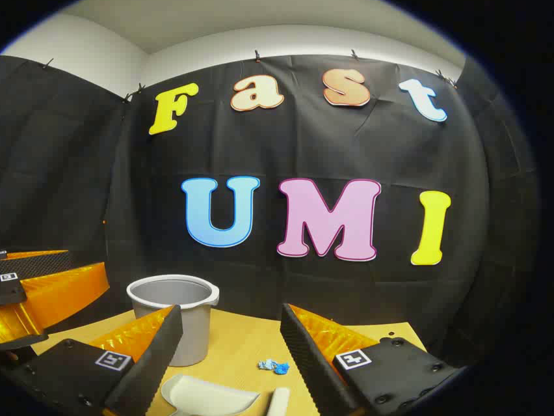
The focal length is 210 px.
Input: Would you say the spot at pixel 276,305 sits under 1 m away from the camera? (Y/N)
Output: Y
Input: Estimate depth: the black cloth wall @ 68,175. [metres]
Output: 0.596 m
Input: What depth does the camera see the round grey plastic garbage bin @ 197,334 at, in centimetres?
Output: 36.2 cm
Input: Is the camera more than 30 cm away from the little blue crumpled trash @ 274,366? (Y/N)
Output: Y
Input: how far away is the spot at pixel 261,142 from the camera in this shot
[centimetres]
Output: 79.4 cm
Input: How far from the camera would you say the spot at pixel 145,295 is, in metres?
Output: 0.412 m
